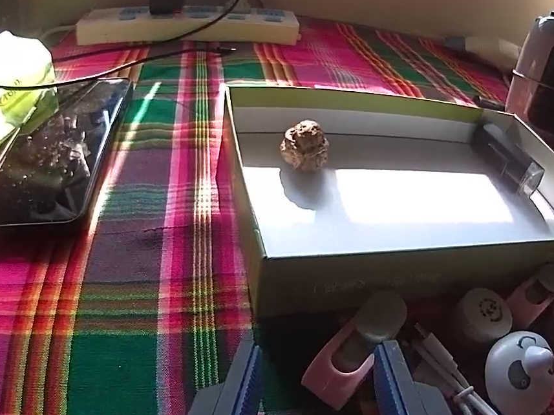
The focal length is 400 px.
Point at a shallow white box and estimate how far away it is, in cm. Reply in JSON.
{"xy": [405, 210], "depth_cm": 22.9}
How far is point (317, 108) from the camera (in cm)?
25.5
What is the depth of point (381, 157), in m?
0.262
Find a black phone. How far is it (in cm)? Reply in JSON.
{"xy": [42, 187], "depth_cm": 17.5}
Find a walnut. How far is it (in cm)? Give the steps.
Position in the image: (304, 145)
Edges: (293, 126), (315, 170)
Apparent span = sqrt((315 - 293)^2 + (170 - 126)^2) = 49 px
Real span ≈ 2.8 cm
Distance = focal length * real span / apparent span = 400 * 2.8 / 49 = 22.9 cm
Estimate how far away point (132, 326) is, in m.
0.148
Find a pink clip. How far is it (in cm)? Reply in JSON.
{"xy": [333, 384], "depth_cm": 13.1}
